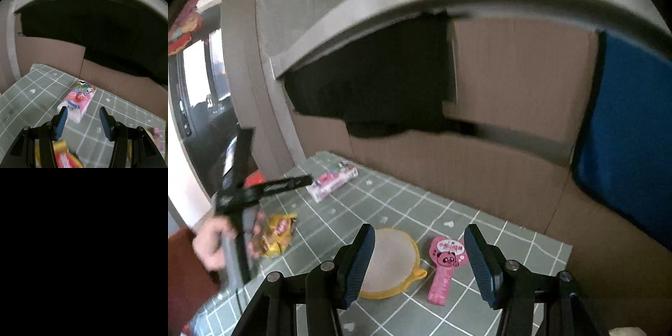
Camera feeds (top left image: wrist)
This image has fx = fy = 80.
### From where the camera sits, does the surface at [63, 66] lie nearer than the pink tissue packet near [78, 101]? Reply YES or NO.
NO

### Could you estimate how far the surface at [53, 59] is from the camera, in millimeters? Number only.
278

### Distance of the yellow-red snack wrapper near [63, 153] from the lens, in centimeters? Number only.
8.8

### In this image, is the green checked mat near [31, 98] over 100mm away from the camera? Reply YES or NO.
YES

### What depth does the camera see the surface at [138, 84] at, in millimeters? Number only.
201

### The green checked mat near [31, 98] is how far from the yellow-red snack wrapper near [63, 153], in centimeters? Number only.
14.4

